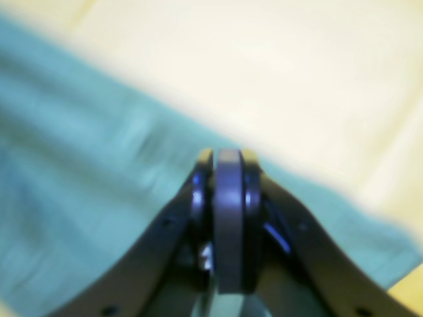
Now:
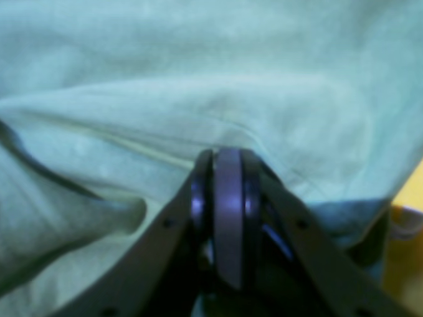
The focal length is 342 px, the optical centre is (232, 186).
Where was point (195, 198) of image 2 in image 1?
on the gripper
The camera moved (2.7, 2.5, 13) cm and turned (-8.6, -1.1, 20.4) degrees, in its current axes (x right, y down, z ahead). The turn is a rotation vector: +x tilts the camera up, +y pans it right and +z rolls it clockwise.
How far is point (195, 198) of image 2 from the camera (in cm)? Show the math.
Match in image 1: it moves with the camera, so can't triangulate
Depth by eye ≈ 9.2 cm
